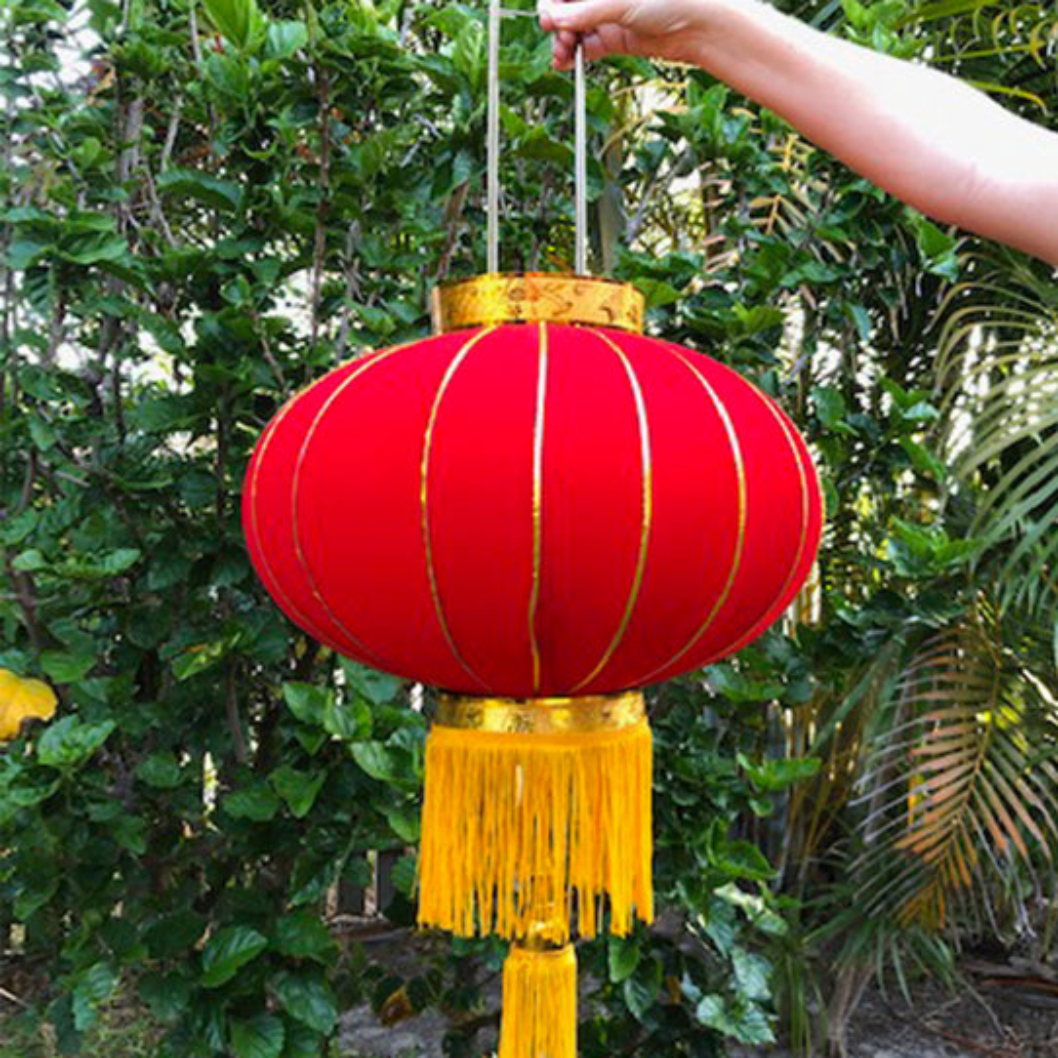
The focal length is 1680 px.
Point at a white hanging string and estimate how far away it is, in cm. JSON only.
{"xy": [580, 166], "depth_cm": 108.4}
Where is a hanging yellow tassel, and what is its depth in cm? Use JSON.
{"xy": [537, 816], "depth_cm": 113.9}
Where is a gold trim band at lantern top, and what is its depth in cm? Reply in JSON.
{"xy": [535, 301], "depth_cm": 110.4}
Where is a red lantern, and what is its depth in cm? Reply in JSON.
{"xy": [531, 580], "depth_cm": 101.0}
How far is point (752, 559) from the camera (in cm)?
107.5
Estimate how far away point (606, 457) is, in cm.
100.7
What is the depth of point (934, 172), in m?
1.030
